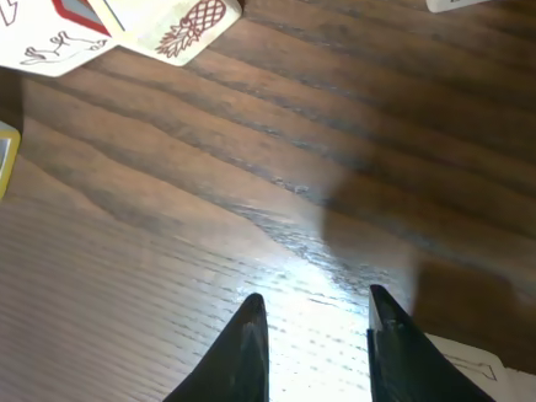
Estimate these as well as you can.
- Counting everything to the gripper's right as seen by the camera, is the cube @ [37, 32] one of the things counted?
= no
- Would a gripper nudging the cube @ [37, 32] straight to the image's vertical midline push it left or right?
= right
